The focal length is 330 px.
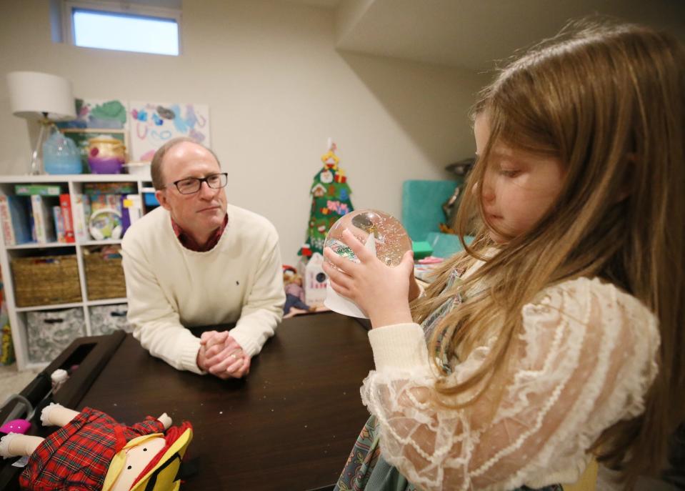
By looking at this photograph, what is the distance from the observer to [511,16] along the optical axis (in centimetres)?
220

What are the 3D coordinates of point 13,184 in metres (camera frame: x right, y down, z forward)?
(-2.21, -0.41, 2.22)

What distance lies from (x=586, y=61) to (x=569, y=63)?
18 mm

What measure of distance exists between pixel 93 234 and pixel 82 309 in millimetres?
534

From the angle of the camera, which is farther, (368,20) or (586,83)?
(368,20)

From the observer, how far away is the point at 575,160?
0.41 meters

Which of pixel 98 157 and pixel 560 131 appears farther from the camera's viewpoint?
pixel 98 157

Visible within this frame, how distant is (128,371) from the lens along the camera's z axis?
0.99m

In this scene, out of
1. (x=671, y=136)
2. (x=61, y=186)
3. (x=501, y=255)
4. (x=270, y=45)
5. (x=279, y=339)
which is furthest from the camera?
(x=270, y=45)

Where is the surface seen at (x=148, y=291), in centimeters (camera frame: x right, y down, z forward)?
(-77, 18, 132)

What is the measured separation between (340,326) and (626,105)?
109 cm

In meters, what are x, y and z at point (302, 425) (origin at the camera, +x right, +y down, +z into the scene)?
(-0.09, 0.42, 0.77)

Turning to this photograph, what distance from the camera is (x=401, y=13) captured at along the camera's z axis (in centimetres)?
224

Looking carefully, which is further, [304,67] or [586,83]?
[304,67]

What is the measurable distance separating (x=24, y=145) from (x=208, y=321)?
220cm

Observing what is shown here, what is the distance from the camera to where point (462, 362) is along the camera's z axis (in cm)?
47

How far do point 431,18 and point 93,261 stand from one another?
286cm

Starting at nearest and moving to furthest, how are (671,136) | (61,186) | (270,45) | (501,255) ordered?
(671,136)
(501,255)
(61,186)
(270,45)

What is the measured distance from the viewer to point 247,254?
1.45 metres

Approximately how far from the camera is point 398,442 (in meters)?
0.43

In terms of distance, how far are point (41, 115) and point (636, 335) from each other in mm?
3110

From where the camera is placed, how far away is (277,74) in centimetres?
284

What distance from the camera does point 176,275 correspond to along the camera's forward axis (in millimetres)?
1354
